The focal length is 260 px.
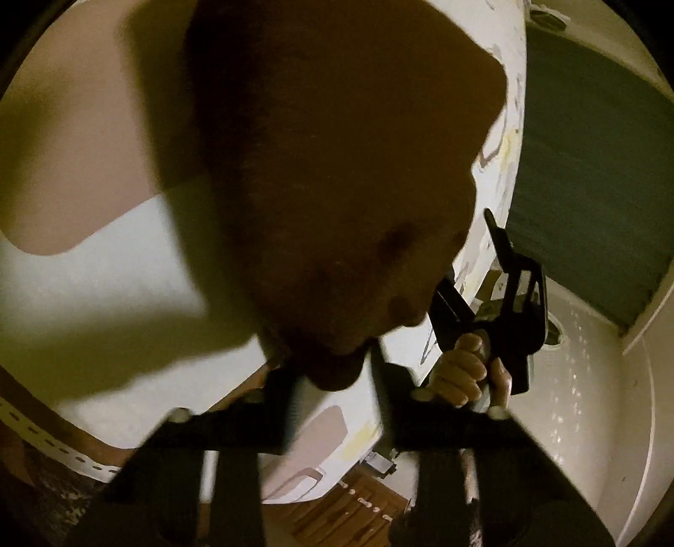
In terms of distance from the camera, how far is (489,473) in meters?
0.051

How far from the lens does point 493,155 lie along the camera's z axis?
0.439 m

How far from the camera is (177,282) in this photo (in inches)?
3.99

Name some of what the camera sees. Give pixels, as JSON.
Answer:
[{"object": "brown garment", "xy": [337, 177]}]

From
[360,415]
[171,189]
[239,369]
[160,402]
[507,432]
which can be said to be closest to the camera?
[507,432]

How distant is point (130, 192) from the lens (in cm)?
6.9

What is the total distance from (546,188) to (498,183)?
5.984 ft

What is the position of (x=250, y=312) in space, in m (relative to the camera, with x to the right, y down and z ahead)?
(-0.050, 0.018, 0.143)

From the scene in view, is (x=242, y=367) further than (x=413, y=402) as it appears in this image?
Yes

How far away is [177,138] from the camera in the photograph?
73 millimetres

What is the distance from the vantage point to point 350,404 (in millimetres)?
353

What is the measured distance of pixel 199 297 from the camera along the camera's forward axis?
0.113 metres

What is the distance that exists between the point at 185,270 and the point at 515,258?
326 mm

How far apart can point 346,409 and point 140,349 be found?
32.0 cm

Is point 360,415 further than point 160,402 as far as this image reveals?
Yes

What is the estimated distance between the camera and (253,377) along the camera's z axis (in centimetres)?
16.8

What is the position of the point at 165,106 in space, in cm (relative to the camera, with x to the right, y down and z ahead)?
(-6.3, -6.4, 6.3)

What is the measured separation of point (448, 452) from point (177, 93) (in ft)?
0.503
